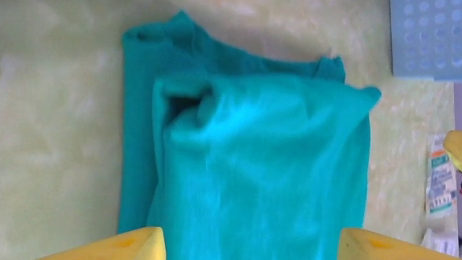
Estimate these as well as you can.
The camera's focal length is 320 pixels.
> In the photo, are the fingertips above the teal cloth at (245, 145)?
No.
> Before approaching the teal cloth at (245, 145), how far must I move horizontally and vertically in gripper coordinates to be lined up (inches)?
Move 0.1 inches to the left and 0.8 inches down.
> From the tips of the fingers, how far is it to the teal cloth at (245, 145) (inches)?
Around 3.1 inches to the teal cloth.
